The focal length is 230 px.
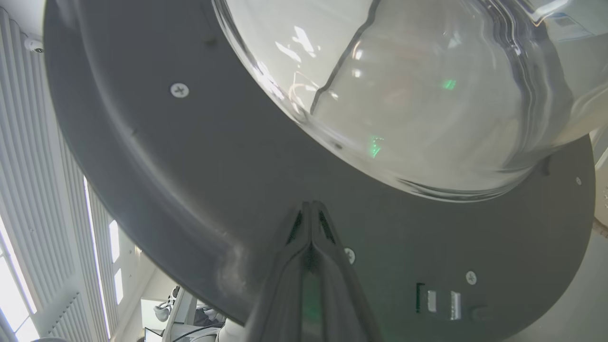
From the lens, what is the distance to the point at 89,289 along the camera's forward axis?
2.172 metres

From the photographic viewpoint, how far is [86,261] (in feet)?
7.065

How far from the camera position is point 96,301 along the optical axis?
2247 millimetres

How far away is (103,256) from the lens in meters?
2.366

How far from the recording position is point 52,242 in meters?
1.803

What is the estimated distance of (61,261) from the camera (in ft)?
6.171
